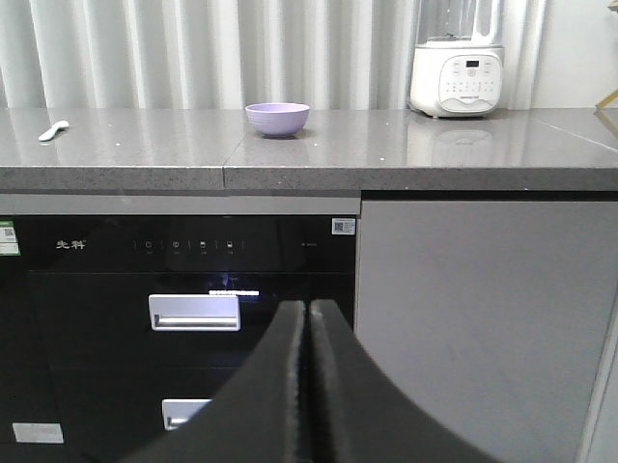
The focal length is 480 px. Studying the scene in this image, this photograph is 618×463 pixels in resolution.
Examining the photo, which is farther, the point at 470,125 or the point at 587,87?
the point at 587,87

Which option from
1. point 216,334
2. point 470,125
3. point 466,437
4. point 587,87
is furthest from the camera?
point 587,87

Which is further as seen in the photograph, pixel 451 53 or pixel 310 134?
pixel 451 53

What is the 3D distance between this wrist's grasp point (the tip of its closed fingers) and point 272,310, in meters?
0.776

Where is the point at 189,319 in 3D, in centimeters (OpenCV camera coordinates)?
(-22.0, 19.2, 89.0)

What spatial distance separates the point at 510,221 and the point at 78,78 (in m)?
1.243

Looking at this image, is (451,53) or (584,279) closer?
(584,279)

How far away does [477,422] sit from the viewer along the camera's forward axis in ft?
3.153

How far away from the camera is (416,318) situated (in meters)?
0.876

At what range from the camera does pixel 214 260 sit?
2.773ft

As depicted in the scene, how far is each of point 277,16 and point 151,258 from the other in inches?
30.13

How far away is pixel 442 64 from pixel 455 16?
0.159 meters

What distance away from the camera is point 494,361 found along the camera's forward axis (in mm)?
906

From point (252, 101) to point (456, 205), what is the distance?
785 millimetres

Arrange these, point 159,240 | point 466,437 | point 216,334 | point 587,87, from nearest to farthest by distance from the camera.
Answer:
point 159,240 < point 216,334 < point 466,437 < point 587,87

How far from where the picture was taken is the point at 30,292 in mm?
872

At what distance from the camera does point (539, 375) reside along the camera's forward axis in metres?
0.915

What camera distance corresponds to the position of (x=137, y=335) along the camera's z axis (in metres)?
0.903

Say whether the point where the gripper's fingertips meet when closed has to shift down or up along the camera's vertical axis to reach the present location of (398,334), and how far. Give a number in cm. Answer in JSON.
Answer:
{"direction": "down", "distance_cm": 18.9}

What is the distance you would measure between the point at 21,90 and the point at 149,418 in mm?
1014

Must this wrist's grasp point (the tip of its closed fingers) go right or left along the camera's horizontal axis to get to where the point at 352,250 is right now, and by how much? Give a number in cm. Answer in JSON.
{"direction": "right", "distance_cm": 7.7}

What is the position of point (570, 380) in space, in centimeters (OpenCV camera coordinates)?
(49.5, 31.2, 91.7)

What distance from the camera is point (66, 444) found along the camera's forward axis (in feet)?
3.290

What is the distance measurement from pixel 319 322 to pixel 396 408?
0.106ft

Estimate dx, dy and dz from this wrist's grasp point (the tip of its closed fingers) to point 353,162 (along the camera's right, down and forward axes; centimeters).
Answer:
(7.5, -12.0, 67.5)

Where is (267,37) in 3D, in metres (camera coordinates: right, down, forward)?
(-0.110, -0.487, 1.306)

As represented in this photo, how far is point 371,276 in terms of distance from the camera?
84.6cm
